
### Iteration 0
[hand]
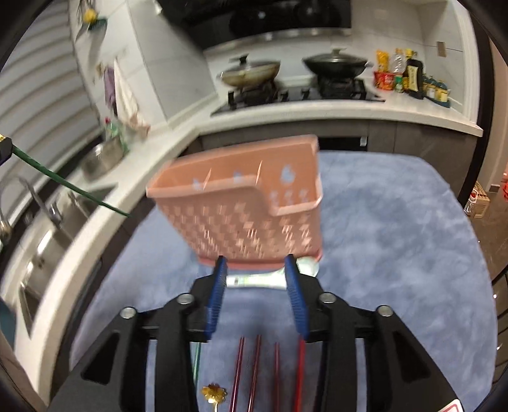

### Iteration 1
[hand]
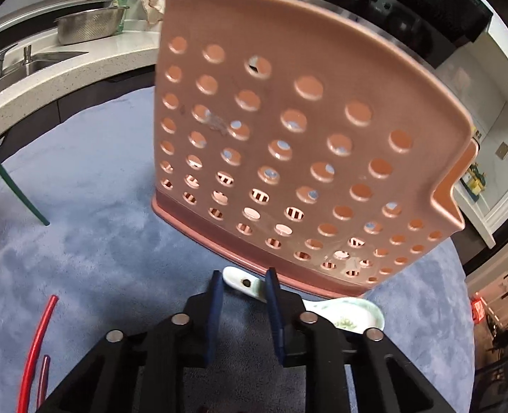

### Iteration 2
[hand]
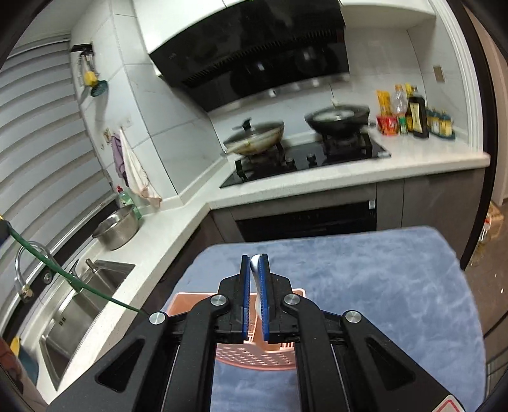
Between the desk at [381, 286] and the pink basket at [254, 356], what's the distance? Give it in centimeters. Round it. Around 25 centimeters.
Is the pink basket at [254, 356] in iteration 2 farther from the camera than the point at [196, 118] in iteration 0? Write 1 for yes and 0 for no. 0
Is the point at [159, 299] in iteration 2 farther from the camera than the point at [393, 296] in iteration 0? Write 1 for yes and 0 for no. 1
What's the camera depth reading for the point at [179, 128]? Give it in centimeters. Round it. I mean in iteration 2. Around 92 centimeters.
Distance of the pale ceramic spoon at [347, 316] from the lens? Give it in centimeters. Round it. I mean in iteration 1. Around 13 centimeters.
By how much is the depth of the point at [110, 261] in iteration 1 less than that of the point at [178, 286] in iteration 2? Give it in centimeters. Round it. 39 centimeters.
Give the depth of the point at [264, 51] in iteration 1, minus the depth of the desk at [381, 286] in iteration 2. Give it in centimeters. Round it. -22 centimeters.
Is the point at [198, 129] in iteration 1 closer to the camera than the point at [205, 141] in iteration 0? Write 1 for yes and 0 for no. 1
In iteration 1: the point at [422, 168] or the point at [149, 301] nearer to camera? The point at [422, 168].
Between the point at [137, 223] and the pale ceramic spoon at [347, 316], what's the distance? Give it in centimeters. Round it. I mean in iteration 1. Around 16 centimeters.
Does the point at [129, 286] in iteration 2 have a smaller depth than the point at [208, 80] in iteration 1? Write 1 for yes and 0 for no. 0
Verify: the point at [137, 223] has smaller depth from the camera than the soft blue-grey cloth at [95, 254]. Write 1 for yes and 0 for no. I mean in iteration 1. 0
